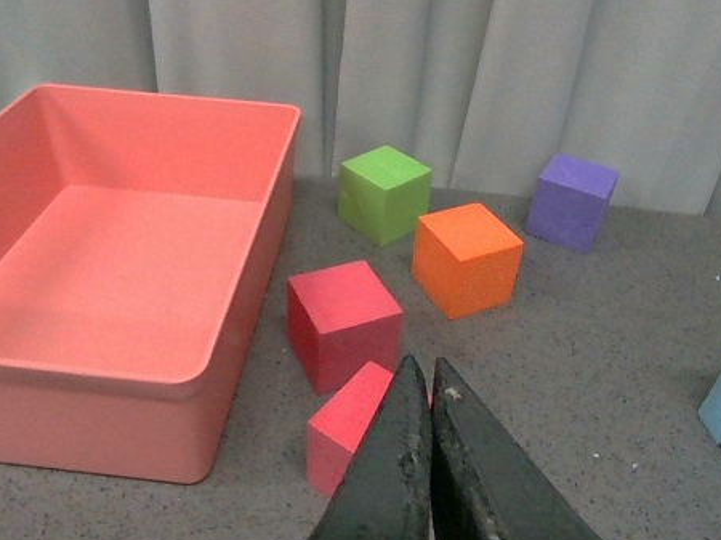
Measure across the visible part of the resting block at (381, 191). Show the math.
Physical span ≈ 8.1 cm
Endpoints: (359, 232), (402, 155)
Span in the image = √((402 - 359)² + (232 - 155)²) = 88 px
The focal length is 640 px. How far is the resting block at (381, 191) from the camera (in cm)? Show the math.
Distance = focal length × physical span / span in the image = 640 × 8.1 / 88 = 58.9 cm
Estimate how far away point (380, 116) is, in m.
0.64
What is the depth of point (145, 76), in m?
0.66
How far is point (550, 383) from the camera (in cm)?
45.8
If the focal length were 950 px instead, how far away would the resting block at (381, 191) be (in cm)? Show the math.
Distance = focal length × physical span / span in the image = 950 × 8.1 / 88 = 87.4 cm
